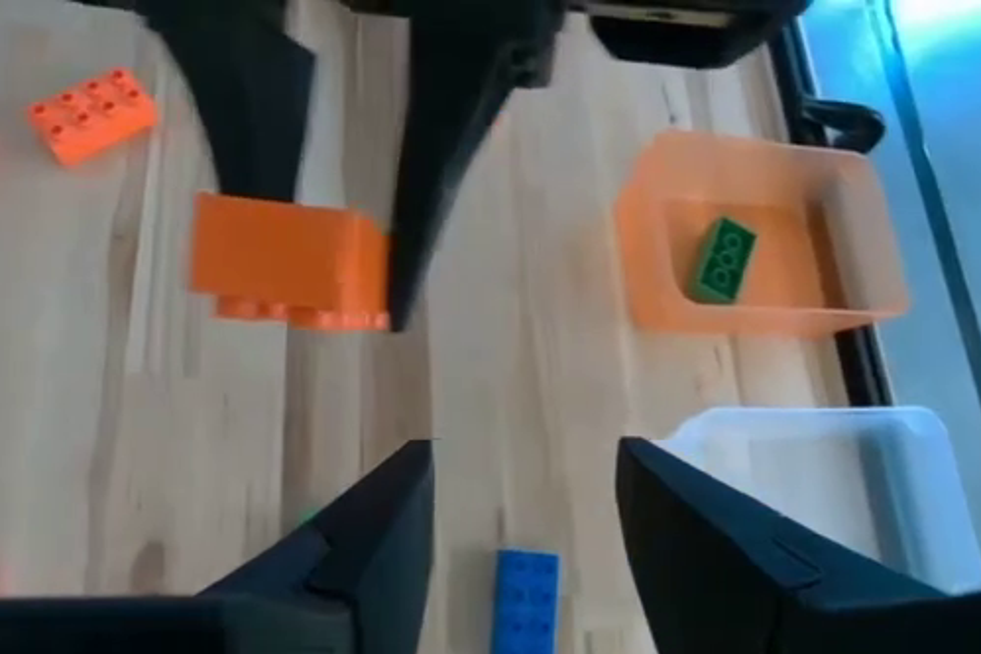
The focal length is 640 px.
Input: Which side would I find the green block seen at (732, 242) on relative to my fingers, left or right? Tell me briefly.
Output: Right for the green block seen at (732, 242).
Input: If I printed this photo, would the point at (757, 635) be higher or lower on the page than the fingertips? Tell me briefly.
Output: The point at (757, 635) is lower in the photo.
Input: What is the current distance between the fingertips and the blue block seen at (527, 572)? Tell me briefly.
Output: Around 275 millimeters to the blue block seen at (527, 572).
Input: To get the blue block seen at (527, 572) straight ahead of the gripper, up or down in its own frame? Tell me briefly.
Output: Go down.
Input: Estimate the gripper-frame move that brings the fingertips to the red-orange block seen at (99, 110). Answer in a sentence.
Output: The fingertips need to go 233 millimeters left, 60 millimeters up and 303 millimeters forward.
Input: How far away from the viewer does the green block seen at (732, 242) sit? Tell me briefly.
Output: Its depth is about 465 millimeters.
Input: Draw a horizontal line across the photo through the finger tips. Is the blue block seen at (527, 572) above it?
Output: No.
